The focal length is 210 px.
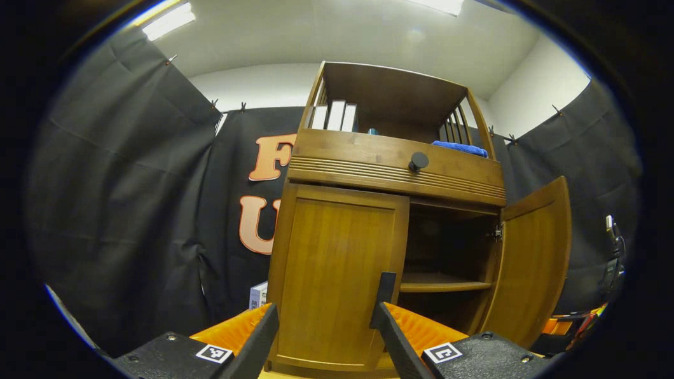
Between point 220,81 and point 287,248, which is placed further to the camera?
point 220,81

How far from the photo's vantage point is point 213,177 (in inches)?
41.78

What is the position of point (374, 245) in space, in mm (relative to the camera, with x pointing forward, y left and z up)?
(410, -80, -132)

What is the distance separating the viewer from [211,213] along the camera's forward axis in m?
1.007

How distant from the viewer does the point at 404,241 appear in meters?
0.408

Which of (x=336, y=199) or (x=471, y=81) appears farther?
(x=471, y=81)

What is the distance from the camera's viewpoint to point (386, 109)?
87.3 centimetres

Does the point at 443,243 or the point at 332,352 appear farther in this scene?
the point at 443,243

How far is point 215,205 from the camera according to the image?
1030 millimetres

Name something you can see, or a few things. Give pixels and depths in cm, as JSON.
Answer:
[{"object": "cabinet", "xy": [398, 166], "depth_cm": 45.4}]

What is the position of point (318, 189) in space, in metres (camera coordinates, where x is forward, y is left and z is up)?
(0.445, 0.041, 0.001)

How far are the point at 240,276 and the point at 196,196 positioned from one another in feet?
1.882

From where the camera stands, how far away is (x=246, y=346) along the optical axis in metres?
0.069

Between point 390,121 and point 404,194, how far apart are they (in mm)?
641

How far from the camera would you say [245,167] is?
1076 mm

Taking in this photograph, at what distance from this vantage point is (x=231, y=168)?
1108 mm

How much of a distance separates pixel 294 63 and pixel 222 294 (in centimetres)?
253.2

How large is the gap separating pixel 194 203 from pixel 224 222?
219 mm
